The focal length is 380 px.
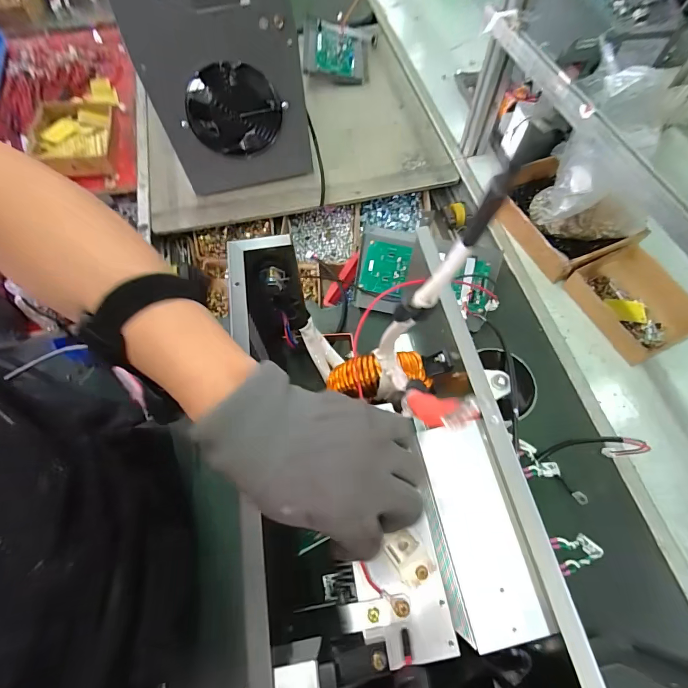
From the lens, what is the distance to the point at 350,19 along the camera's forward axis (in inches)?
38.78

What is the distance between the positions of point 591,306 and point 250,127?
65.1cm

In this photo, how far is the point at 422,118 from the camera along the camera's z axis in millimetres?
856

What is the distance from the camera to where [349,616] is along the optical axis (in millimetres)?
266

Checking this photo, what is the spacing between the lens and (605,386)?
1.867 feet

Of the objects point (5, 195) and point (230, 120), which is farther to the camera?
point (230, 120)

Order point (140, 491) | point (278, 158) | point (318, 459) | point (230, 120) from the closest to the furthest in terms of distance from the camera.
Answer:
point (318, 459) → point (140, 491) → point (230, 120) → point (278, 158)

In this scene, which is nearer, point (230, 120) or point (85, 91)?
point (230, 120)

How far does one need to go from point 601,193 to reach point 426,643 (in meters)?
0.625

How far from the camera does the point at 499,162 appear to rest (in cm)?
81.3

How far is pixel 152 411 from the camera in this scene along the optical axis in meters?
0.269

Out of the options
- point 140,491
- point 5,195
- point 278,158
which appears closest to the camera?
point 5,195

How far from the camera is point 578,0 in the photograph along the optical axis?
845 mm

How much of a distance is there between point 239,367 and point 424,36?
133.1cm

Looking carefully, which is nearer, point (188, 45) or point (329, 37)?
point (188, 45)

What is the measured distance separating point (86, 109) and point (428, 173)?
74.0cm

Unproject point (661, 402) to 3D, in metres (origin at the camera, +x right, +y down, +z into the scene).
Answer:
(0.468, 0.088, 0.542)

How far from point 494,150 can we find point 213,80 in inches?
22.32

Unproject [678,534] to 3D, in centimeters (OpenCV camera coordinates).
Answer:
(43.5, 24.9, 47.1)

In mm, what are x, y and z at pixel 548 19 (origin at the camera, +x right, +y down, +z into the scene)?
(458, -723, 863)

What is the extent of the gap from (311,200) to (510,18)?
41.1 centimetres

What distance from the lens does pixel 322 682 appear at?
224 mm

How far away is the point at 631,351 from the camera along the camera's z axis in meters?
0.583
